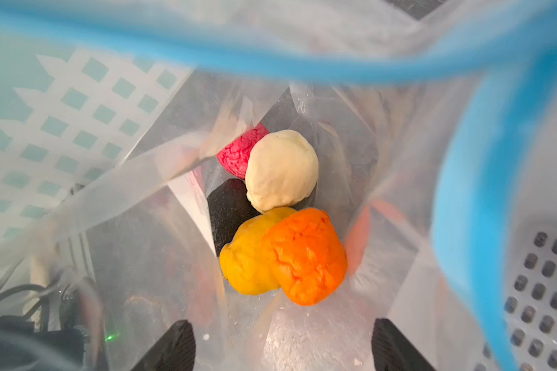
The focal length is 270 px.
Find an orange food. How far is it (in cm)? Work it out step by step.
Location: (301, 246)
Endpoints: (274, 275), (339, 239)
Span in pixels = √((339 − 274)² + (275 − 239)²) = 74 px
Real span ≈ 4.8 cm
Distance = focal length × real span / span in pixels = 270 × 4.8 / 74 = 17.5 cm
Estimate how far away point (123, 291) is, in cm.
38.4
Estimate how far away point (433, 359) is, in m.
0.196
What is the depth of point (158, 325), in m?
0.335
